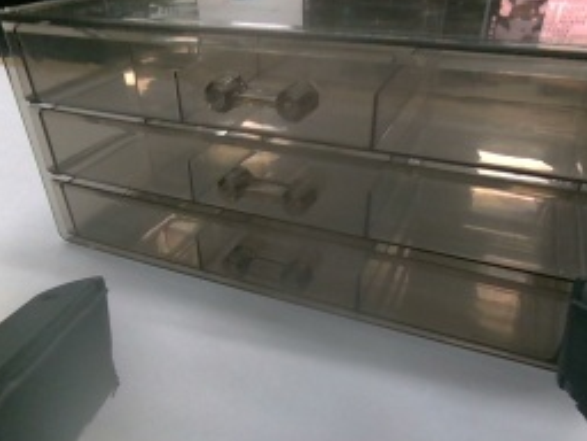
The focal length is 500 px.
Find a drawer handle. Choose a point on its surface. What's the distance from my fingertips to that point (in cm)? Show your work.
Where the fingertips would meet: pixel (327, 292), depth ~ 11.2 cm
Drawer handle: pixel (296, 194), depth ~ 17.4 cm
Forward = object depth - fingertip depth = 17.4 - 11.2 = 6.2 cm
Right of the fingertips ~ -0.6 cm
Down from the fingertips ~ -3.1 cm
Straight-line distance = sqrt(forward**2 + right**2 + down**2) = sqrt(6.2**2 + (-0.6)**2 + (-3.1)**2) = 7.0 cm
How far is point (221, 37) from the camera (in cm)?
15.7
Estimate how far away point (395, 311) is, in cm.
18.9
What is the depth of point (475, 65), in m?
0.133
